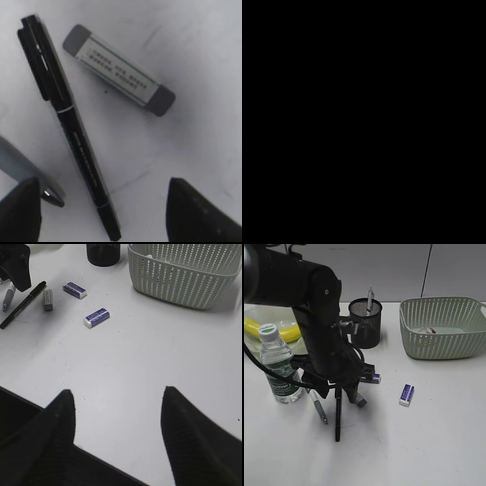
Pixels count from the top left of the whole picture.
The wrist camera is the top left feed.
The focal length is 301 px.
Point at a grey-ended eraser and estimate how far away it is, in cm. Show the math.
Location: (118, 70)
Edges: (69, 33), (168, 108)
Size in the image = √((168 − 69)² + (108 − 33)²) = 124 px
Physical size ≈ 6.6 cm
Distance = focal length × physical size / size in the image = 301 × 6.6 / 124 = 16.0 cm
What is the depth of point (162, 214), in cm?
19.5
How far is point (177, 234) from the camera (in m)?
0.105
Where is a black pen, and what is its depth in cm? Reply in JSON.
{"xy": [68, 121], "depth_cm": 16.2}
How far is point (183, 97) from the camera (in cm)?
17.2
